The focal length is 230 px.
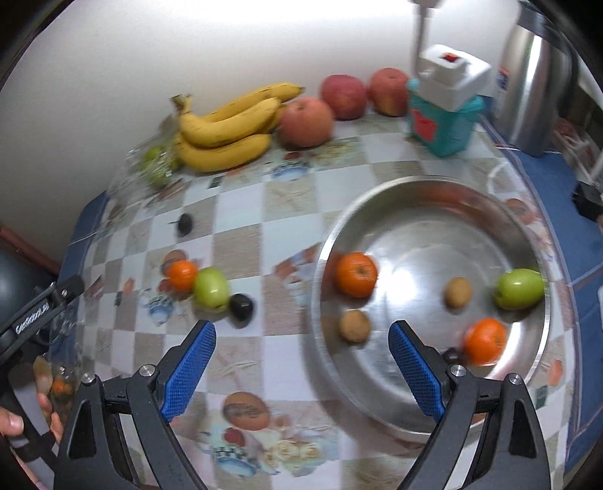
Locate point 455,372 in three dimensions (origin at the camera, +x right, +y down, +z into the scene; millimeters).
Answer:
(58, 42, 64)

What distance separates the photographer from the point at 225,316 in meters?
0.22

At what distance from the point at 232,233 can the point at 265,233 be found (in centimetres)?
4.1

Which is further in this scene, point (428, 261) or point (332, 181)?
point (332, 181)

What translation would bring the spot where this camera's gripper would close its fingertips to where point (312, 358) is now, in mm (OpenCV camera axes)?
(9, 49, 56)

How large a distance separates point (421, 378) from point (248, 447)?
0.603 ft

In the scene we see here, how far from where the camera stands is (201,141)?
277 millimetres

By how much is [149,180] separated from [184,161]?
0.08 meters

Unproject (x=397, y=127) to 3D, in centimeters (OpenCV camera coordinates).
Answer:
(13.9, -18.8, 26.9)

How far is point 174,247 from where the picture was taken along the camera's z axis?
0.911ft

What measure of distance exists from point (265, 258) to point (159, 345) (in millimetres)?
170

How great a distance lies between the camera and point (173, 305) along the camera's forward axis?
24.4cm

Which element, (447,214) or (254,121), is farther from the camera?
(254,121)

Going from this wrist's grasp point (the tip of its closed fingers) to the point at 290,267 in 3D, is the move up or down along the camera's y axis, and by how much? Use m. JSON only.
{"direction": "up", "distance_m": 0.028}

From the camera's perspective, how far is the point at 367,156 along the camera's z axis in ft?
0.84

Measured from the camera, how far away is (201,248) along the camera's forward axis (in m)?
0.26

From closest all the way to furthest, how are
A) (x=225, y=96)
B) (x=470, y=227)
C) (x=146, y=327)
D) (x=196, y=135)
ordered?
(x=470, y=227), (x=146, y=327), (x=196, y=135), (x=225, y=96)

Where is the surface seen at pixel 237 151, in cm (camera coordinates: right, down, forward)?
(-8.5, -14.7, 28.2)

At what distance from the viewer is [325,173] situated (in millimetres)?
258

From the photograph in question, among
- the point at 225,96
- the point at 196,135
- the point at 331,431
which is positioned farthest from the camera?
the point at 225,96

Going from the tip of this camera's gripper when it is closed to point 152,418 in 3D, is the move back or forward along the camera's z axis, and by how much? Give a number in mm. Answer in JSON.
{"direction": "back", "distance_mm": 85}

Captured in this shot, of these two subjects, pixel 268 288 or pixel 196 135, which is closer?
pixel 268 288

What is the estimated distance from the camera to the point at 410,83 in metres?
0.19

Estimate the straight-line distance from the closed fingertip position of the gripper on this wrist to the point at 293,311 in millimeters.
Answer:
78

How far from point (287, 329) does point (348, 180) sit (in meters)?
0.17

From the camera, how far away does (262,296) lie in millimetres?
219

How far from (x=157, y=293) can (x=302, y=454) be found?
0.25m
